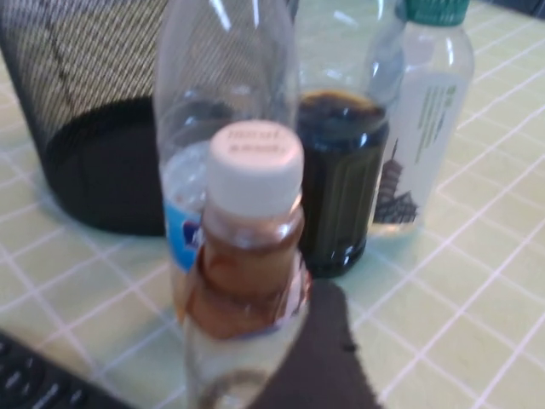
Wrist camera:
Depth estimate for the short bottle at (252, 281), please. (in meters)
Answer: 0.182 meters
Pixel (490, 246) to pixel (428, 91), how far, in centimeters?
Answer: 13.8 centimeters
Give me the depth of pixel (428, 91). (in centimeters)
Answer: 31.1 centimeters
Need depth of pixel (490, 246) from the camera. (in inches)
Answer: 15.0 inches
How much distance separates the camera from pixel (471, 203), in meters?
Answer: 0.418 meters
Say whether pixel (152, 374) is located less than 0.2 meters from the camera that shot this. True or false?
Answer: false
